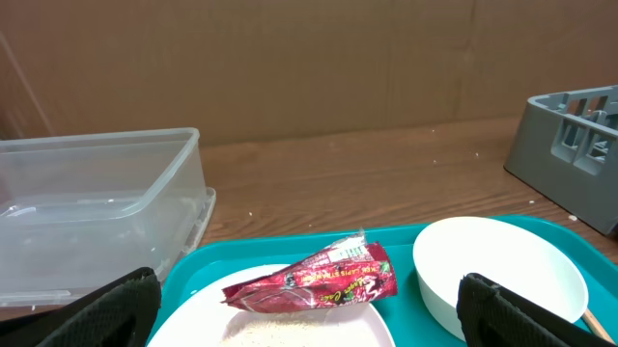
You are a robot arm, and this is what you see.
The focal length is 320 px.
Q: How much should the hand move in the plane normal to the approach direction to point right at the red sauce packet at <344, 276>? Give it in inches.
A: 1.1 right, 4.3 down
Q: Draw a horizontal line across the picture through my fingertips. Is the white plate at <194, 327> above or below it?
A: below
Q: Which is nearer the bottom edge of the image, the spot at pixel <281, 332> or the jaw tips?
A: the spot at pixel <281, 332>
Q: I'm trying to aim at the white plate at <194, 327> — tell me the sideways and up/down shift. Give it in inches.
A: 3.8 left, 6.2 down
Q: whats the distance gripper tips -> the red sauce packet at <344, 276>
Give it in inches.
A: 6.4
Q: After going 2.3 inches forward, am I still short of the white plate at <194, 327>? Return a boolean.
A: true
